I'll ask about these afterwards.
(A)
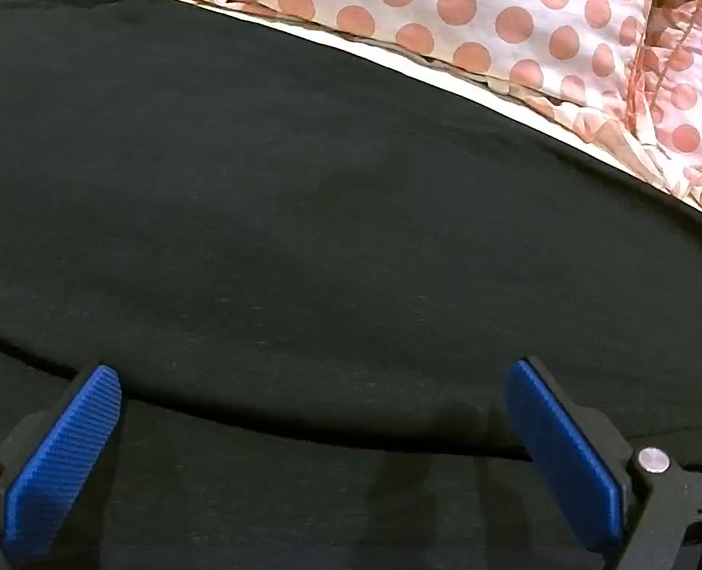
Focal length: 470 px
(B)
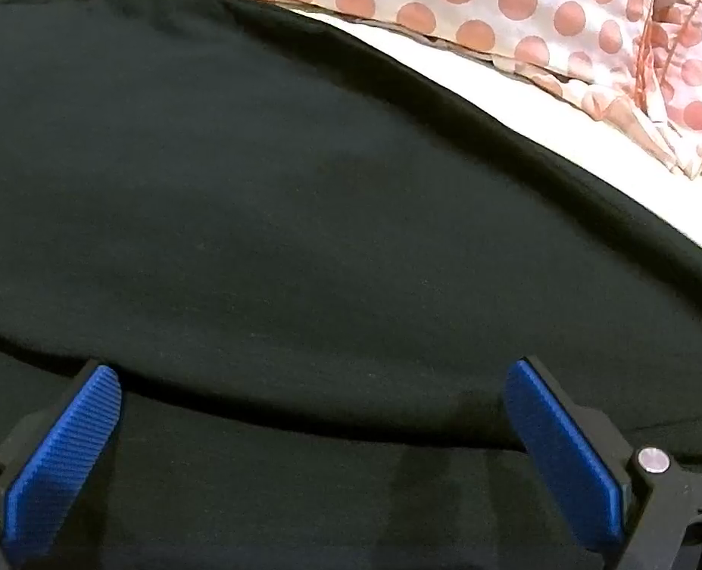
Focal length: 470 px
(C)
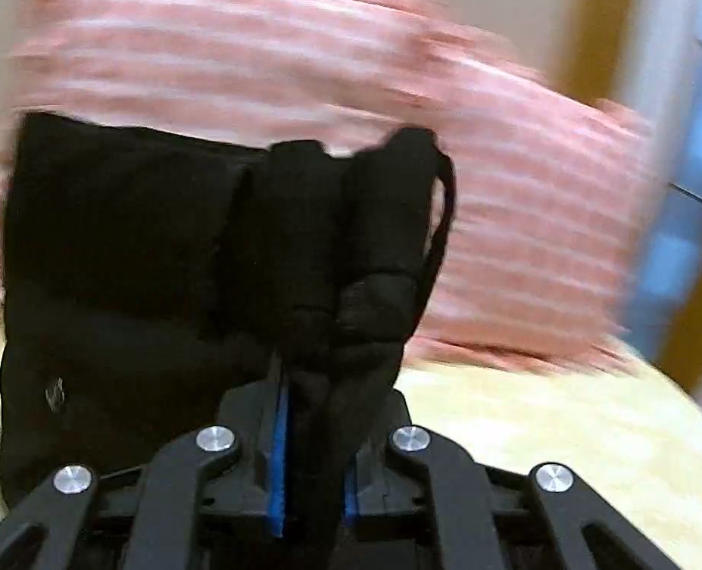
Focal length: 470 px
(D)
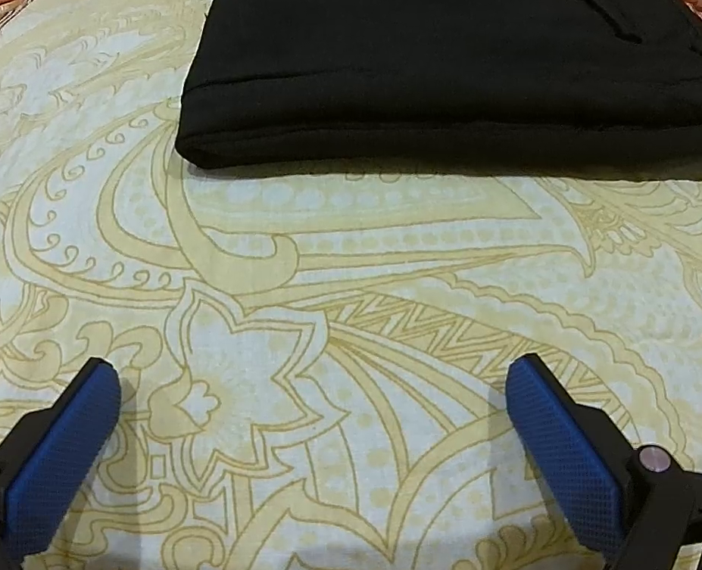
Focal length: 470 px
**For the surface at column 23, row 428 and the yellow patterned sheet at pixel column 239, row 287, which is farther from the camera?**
The yellow patterned sheet at pixel column 239, row 287 lies farther out.

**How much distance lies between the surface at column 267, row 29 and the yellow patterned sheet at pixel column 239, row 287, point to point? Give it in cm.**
Around 12.1cm.

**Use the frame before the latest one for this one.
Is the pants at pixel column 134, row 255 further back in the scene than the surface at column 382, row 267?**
yep

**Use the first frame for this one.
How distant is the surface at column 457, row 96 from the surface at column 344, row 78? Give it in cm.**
They're about 7.3cm apart.

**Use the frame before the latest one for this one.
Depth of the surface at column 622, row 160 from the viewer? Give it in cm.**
61.6cm from the camera.

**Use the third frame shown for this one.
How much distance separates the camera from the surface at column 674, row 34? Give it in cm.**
Roughly 67.8cm.

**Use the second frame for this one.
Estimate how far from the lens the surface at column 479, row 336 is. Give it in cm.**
Close to 13.9cm.

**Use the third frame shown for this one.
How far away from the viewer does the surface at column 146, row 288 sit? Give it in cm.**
Depth: 12.7cm.

